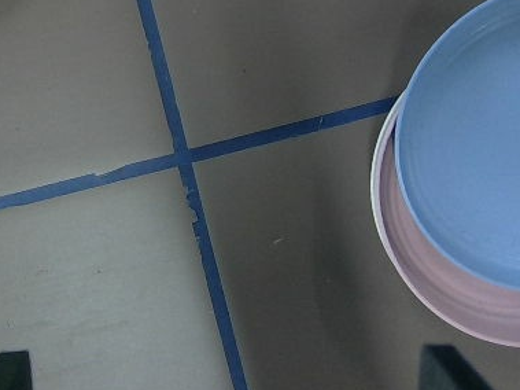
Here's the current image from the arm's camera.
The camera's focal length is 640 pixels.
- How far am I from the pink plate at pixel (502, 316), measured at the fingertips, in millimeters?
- roughly 357 mm
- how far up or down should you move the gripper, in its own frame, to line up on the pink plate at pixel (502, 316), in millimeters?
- 99 mm down
